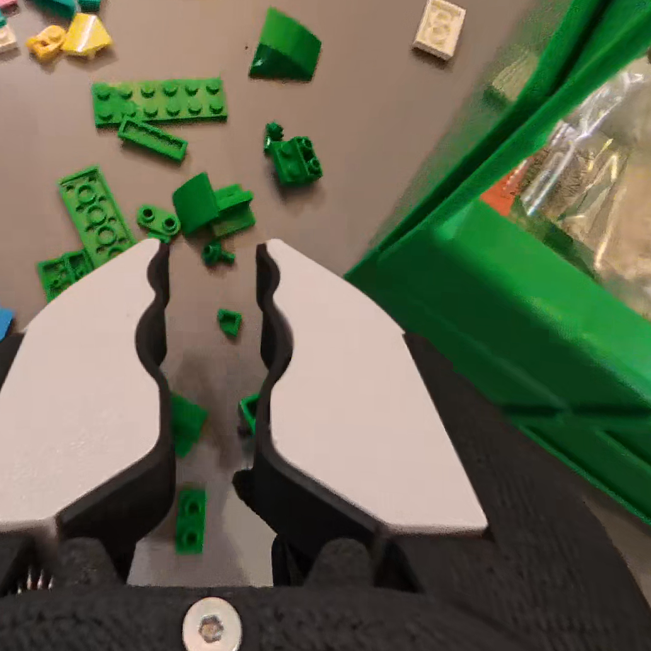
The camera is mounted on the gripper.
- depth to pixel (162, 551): 15 centimeters.
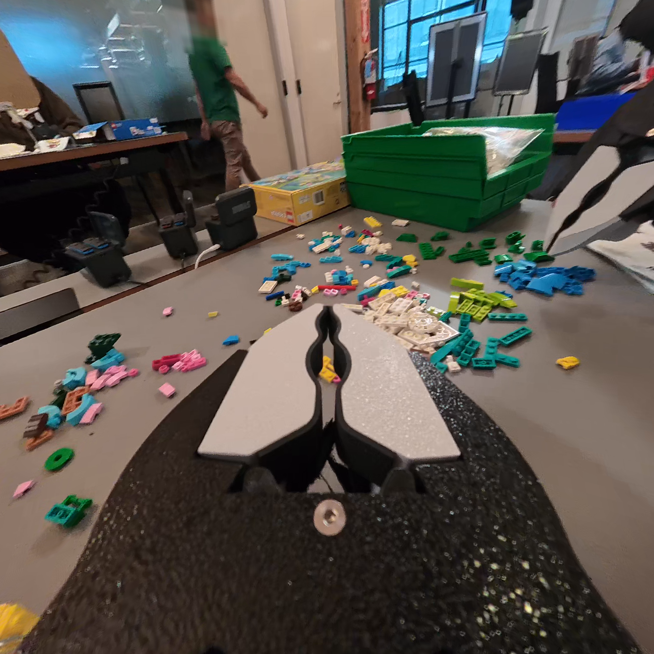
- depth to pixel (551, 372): 21 centimeters.
